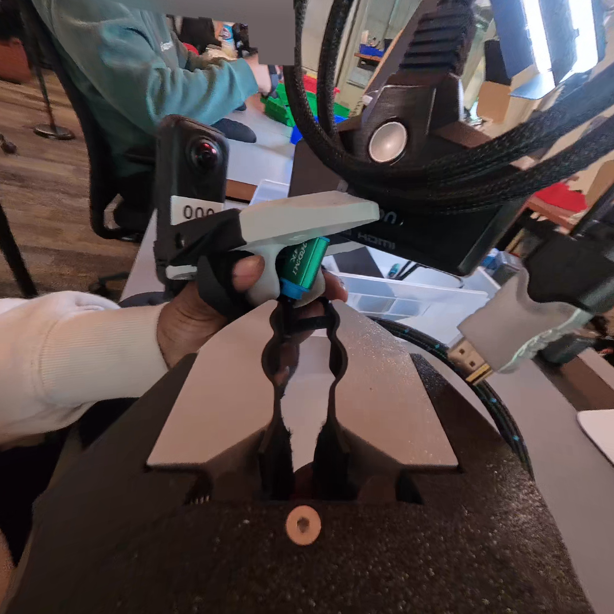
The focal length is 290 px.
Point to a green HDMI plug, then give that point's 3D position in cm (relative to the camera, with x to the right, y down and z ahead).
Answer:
(301, 262), at (-0.2, -2.0, 13.7)

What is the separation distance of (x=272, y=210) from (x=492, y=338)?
9.0cm

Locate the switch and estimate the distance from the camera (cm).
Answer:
[413,230], 10.8 cm

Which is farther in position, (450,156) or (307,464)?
(307,464)

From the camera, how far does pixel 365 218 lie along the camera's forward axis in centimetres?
10.8

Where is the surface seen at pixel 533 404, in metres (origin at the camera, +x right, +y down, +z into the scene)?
(0.293, 0.127, 0.369)

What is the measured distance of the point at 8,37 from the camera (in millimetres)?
3016

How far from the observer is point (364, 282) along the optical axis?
292 millimetres

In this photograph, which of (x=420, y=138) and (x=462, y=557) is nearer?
(x=462, y=557)

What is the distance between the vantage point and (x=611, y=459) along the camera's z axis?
325 mm

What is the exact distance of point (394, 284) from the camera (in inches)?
11.85

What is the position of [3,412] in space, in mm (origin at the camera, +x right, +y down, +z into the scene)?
(-195, 69, 188)

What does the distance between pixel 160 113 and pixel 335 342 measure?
30.83 inches

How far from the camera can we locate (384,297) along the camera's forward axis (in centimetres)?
31.6

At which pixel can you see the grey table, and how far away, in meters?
(583, 540), 0.248 meters

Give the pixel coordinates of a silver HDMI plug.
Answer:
(496,339)

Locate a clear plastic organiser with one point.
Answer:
(405, 298)

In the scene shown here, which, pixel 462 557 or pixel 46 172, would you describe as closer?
pixel 462 557

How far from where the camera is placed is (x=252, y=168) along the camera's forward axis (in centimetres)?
64.9

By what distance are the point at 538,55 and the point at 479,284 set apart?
75.6cm

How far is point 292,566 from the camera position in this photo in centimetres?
4.3

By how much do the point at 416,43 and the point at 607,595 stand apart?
39.6 centimetres
